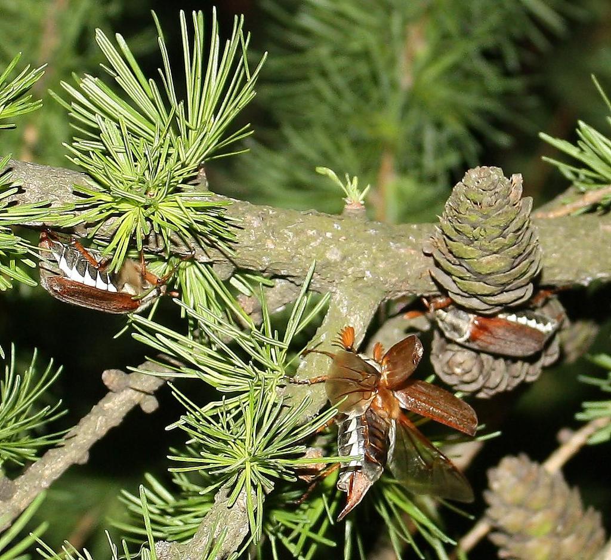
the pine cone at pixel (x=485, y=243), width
22 millimeters
